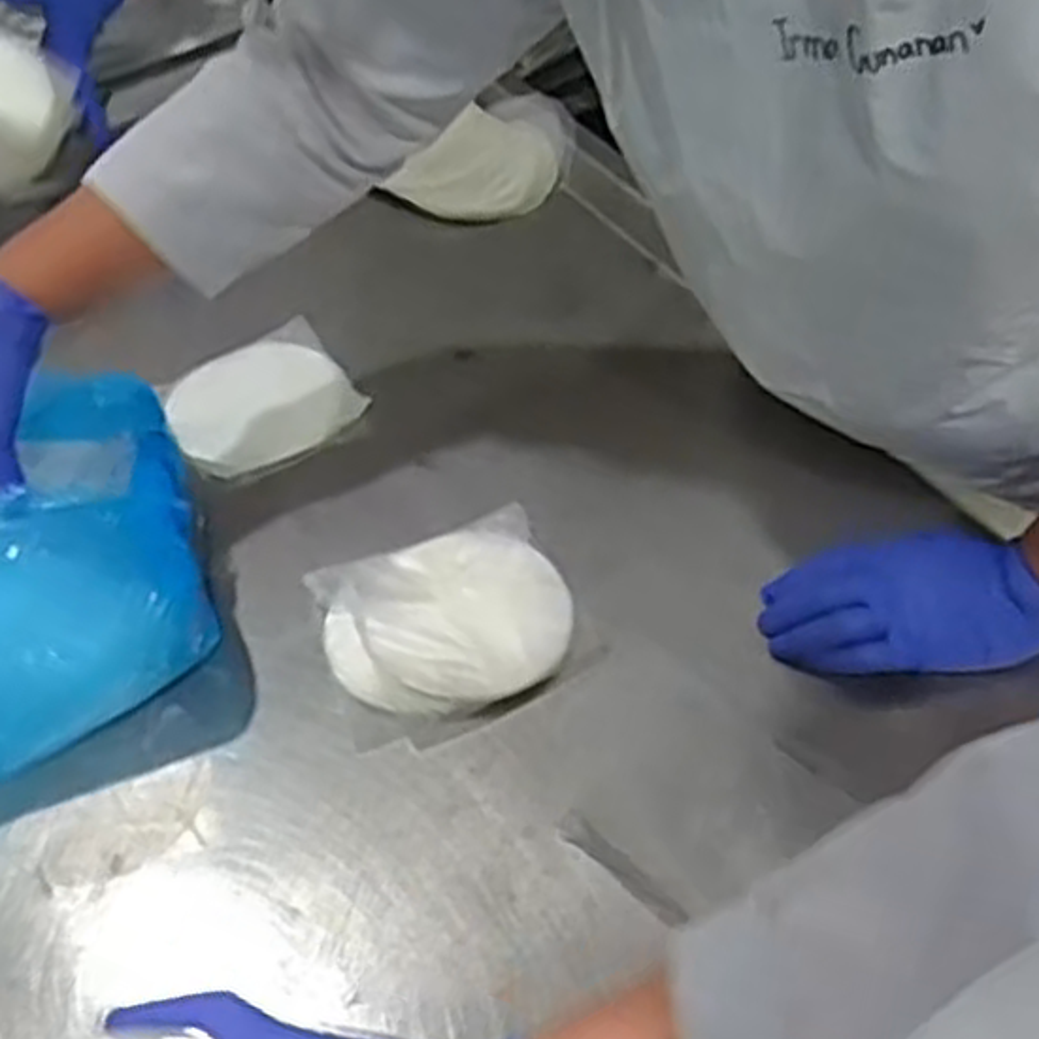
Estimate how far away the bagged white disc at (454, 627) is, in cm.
75.1
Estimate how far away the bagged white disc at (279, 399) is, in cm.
87.7
